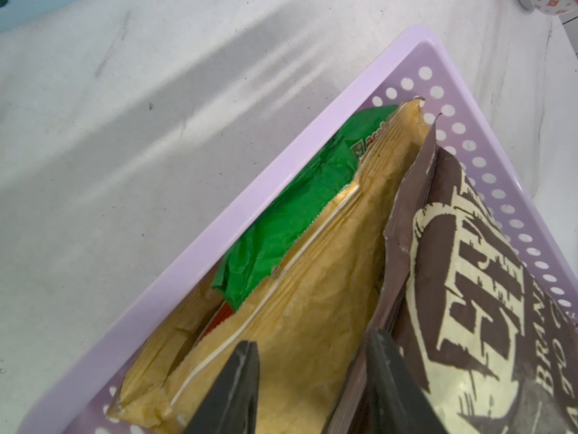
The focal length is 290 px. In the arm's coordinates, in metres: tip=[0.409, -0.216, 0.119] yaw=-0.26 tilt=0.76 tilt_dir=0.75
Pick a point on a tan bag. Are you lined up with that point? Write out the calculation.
Tan bag: pixel (316, 284)
Spot straight below the gripper: (275, 334)
Error right in the picture ~ 0.020 m
Error up in the picture ~ 0.016 m
Picture right, in the arm's axes = (cos(yaw), sin(yaw)) = (cos(-0.26), sin(-0.26)) = (0.966, -0.257)
Picture up, in the arm's axes = (-sin(yaw), cos(yaw)) = (0.257, 0.966)
Move = error right * picture right + error up * picture up = 0.020 * (0.966, -0.257) + 0.016 * (0.257, 0.966) = (0.023, 0.010) m
Goal = tip + move = (0.409, -0.216) + (0.023, 0.010) = (0.432, -0.206) m
Length of the move = sqrt(0.023**2 + 0.010**2) = 0.025 m
Lined up (within 0.02 m)? 0.025 >= 0.02, so no
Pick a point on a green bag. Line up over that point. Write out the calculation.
Green bag: pixel (293, 213)
Spot straight below the gripper: (275, 334)
Error right in the picture ~ 0.018 m
Error up in the picture ~ 0.045 m
Picture right, in the arm's axes = (cos(yaw), sin(yaw)) = (cos(-0.26), sin(-0.26)) = (0.966, -0.257)
Picture up, in the arm's axes = (-sin(yaw), cos(yaw)) = (0.257, 0.966)
Move = error right * picture right + error up * picture up = 0.018 * (0.966, -0.257) + 0.045 * (0.257, 0.966) = (0.029, 0.039) m
Goal = tip + move = (0.409, -0.216) + (0.029, 0.039) = (0.438, -0.177) m
Length of the move = sqrt(0.029**2 + 0.039**2) = 0.049 m
Lined up to begin with (within 0.02 m)? 0.049 >= 0.02, so no
